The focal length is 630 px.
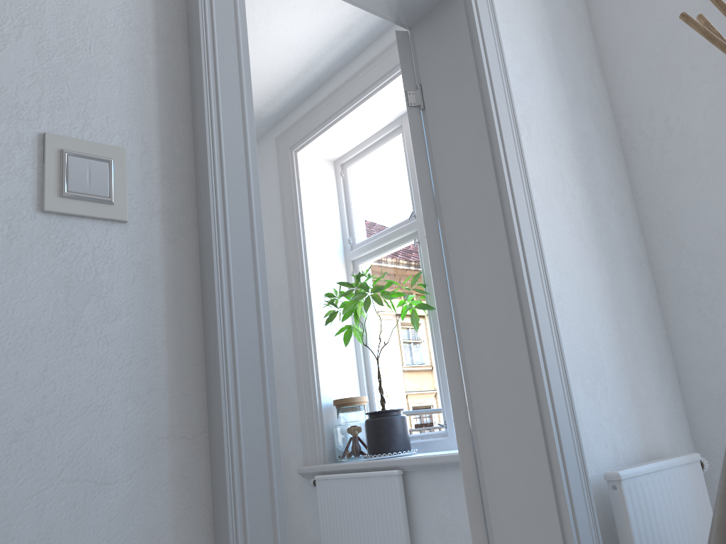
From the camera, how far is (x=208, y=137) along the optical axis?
42.7 inches

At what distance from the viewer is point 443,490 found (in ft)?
9.19

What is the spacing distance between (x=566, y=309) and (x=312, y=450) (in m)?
2.19

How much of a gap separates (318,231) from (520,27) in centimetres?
210

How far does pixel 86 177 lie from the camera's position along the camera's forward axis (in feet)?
3.17

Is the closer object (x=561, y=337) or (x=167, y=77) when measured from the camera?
(x=167, y=77)

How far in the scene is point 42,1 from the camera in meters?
1.01

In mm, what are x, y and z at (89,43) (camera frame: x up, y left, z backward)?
(389, 455, -1046)

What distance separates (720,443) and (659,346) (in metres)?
0.34

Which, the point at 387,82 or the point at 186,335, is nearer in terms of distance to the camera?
the point at 186,335

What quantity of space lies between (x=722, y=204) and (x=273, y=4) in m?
2.19

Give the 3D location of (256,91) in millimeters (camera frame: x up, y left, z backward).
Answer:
(1112, 637, -3752)

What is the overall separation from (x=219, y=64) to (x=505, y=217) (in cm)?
83

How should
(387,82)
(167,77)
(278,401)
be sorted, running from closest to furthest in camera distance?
(167,77)
(387,82)
(278,401)

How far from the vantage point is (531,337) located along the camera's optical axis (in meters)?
1.55

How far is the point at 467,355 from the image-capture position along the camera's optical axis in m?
1.69

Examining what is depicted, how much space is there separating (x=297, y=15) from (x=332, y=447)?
231 cm

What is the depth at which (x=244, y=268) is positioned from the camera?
106cm

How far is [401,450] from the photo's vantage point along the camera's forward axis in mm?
3155

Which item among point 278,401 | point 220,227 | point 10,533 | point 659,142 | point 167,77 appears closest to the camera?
point 10,533

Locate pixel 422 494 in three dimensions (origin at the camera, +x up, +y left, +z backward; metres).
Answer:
(-1.00, -0.27, -2.90)

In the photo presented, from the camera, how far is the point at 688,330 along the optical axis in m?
2.05

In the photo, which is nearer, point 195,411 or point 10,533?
point 10,533
